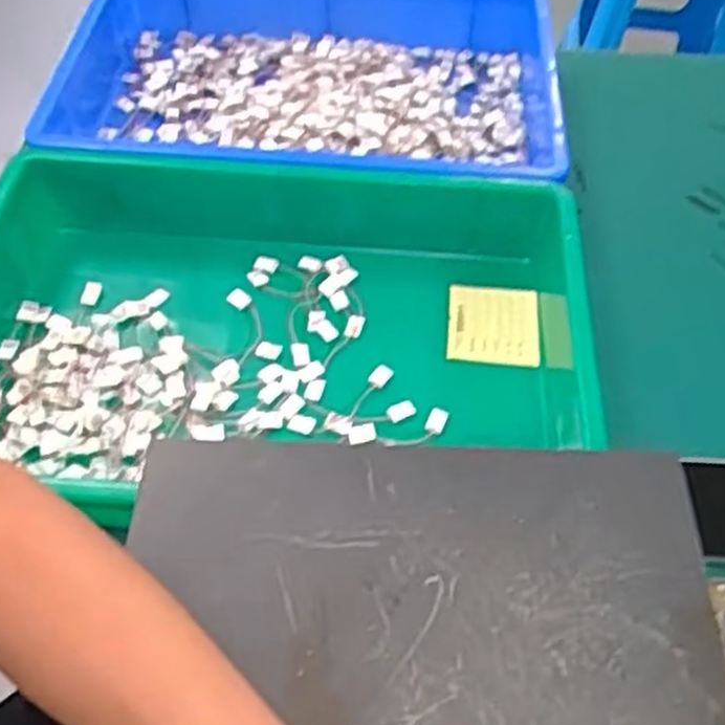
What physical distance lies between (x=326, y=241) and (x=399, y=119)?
6.18 inches

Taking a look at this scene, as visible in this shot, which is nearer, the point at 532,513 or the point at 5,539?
the point at 5,539

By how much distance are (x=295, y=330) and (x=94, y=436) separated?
6.52 inches

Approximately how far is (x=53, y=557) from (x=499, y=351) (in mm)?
371

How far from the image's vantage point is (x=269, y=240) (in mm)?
686

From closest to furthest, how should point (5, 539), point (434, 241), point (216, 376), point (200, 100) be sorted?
1. point (5, 539)
2. point (216, 376)
3. point (434, 241)
4. point (200, 100)

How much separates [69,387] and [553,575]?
362 mm

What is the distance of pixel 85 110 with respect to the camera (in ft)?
2.568

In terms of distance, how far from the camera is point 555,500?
0.445m

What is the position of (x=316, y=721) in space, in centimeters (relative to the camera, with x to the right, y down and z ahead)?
(-2.1, 16.4, 38.2)

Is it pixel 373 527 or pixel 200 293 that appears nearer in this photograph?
pixel 373 527

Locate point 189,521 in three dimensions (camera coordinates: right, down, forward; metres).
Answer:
(-0.091, 0.083, 0.437)

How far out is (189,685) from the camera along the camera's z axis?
345 millimetres

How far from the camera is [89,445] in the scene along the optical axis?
56.5 centimetres

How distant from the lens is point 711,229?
0.712 meters

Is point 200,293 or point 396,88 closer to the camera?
point 200,293

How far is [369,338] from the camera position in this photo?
2.074ft

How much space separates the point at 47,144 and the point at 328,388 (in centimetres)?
30.3

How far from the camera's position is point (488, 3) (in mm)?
803

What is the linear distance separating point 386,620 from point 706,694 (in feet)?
0.506

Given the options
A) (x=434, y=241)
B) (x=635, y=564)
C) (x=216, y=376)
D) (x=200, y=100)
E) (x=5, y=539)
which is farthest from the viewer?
(x=200, y=100)

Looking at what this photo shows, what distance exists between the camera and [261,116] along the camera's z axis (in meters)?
0.731

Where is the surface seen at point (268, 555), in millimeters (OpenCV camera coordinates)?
(-48, 100, 428)
